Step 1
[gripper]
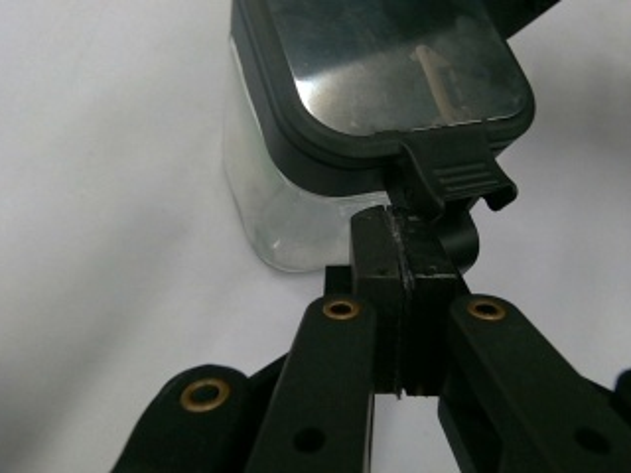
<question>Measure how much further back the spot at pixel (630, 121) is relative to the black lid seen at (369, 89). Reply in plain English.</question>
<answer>I'd say 157 mm.</answer>
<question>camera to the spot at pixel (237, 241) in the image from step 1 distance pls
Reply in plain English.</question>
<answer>Roughly 173 mm from the viewpoint.</answer>
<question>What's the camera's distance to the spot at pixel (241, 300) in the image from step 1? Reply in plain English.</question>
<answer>Maybe 164 mm.</answer>
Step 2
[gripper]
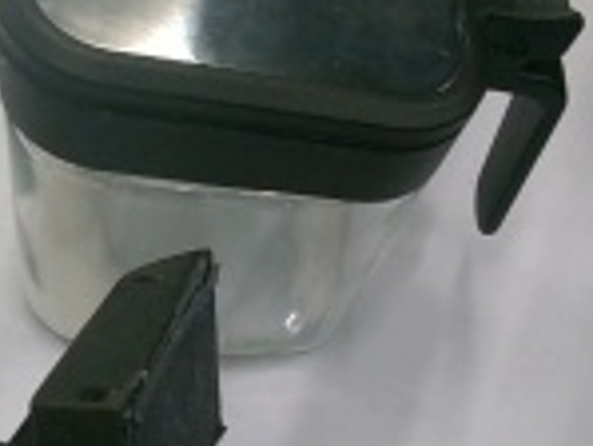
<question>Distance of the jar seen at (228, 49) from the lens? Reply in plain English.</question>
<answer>Around 124 mm.</answer>
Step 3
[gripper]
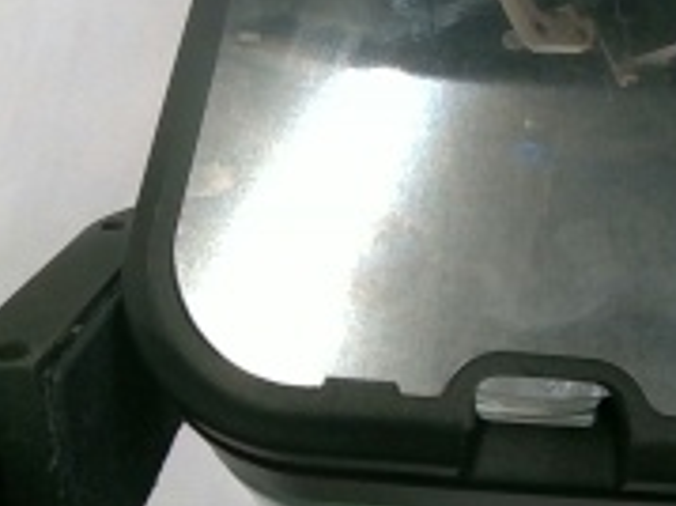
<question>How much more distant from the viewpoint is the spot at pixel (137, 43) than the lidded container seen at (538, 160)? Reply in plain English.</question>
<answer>119 mm farther.</answer>
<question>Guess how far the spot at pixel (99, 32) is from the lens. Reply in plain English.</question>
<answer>198 mm.</answer>
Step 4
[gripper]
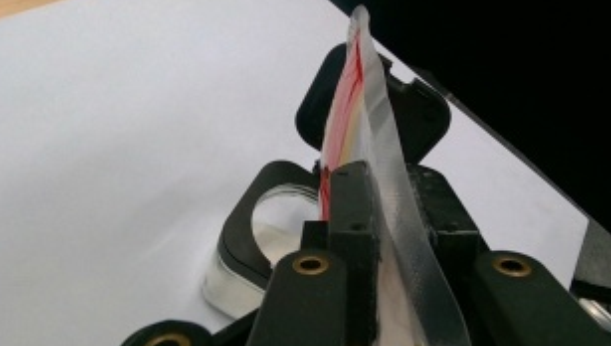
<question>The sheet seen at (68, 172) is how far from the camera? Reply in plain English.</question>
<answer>Somewhere near 299 mm.</answer>
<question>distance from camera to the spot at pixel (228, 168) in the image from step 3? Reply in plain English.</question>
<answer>It's about 79 mm away.</answer>
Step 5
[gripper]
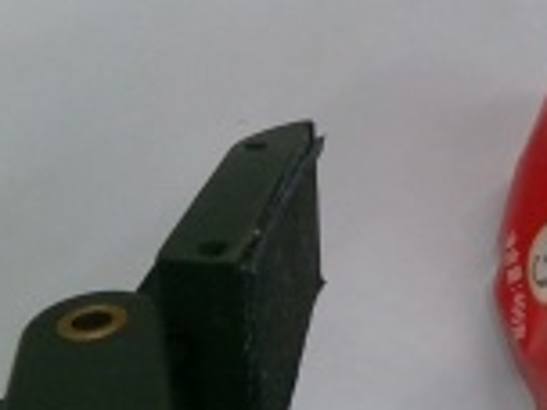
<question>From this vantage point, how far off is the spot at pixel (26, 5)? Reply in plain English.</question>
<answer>About 268 mm.</answer>
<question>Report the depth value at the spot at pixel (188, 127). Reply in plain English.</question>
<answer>It's 251 mm away.</answer>
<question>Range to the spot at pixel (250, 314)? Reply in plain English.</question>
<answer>About 79 mm from the camera.</answer>
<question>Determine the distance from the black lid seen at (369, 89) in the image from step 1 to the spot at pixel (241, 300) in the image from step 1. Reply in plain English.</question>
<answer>Looks like 95 mm.</answer>
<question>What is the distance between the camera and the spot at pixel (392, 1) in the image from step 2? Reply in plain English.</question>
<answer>Somewhere near 135 mm.</answer>
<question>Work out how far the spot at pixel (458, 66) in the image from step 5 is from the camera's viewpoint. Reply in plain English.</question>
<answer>270 mm from the camera.</answer>
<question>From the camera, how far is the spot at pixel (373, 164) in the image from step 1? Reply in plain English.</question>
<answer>About 88 mm.</answer>
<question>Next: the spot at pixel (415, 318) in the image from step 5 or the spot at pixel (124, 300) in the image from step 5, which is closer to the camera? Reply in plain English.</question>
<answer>The spot at pixel (124, 300) in the image from step 5 is the nearer one.</answer>
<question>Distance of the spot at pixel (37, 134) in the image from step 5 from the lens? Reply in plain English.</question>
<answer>The depth is 247 mm.</answer>
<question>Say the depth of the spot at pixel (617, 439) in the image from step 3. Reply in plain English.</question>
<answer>Roughly 68 mm from the viewpoint.</answer>
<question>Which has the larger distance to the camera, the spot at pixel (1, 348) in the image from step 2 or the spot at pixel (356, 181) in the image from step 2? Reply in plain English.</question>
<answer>The spot at pixel (1, 348) in the image from step 2, I'd say.</answer>
